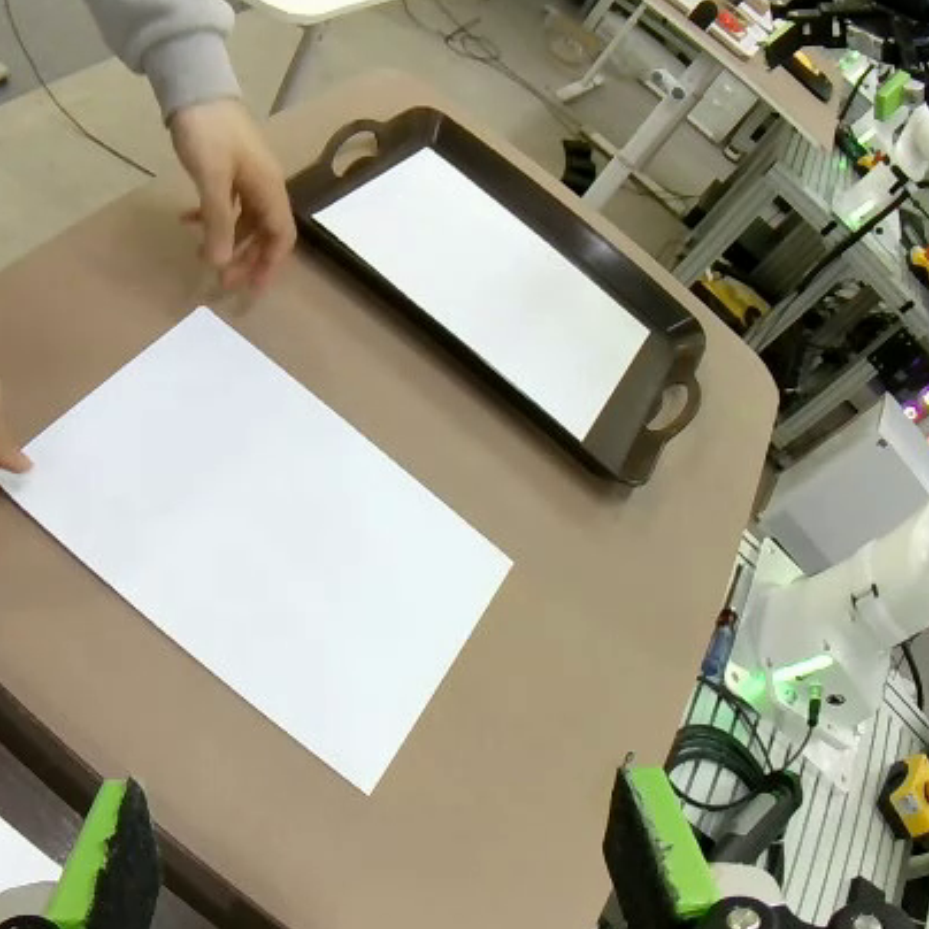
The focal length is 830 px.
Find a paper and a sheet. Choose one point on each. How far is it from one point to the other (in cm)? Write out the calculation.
Paper: pixel (205, 484), depth ≈ 52.7 cm
Sheet: pixel (536, 320), depth ≈ 73.1 cm
Offset across the image ≈ 30.8 cm
Depth offset = 73.1 − 52.7 = 20.4 cm
Total distance = √(offset across the image² + depth offset²) = √(30.8² + 20.4²) = 36.9 cm
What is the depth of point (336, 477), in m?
0.570
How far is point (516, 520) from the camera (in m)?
0.619
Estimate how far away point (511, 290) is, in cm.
73.7
